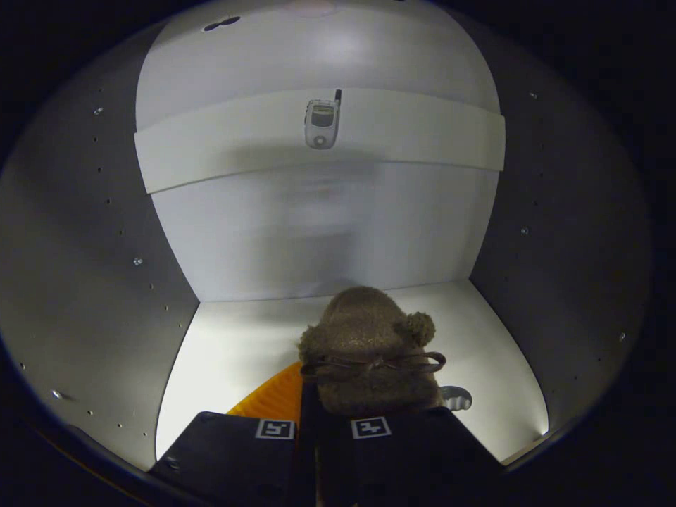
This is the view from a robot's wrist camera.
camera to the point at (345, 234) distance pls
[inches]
Its depth is about 8.2in.
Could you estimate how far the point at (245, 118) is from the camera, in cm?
Estimated at 13.4cm.
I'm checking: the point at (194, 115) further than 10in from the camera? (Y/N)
N
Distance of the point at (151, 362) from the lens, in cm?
Its depth is about 12.6cm.
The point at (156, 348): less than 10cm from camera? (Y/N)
N
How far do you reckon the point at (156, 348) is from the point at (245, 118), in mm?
Roughly 233mm in a straight line.
